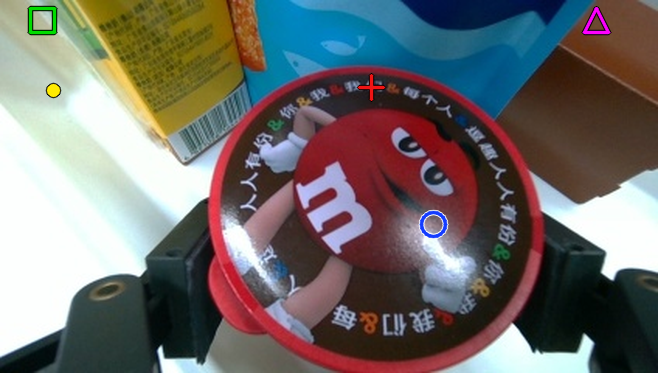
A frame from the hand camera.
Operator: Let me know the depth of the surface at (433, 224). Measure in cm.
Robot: 6.2 centimeters.
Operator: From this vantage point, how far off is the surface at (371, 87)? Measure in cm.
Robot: 7.3 centimeters.
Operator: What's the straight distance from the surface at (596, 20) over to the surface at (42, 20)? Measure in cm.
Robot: 24.1 centimeters.
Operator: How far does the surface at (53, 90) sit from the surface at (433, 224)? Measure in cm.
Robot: 17.5 centimeters.
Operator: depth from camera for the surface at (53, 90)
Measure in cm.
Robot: 15.0 centimeters.
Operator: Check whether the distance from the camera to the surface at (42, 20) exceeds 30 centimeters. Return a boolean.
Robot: False
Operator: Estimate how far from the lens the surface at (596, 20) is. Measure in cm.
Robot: 14.5 centimeters.
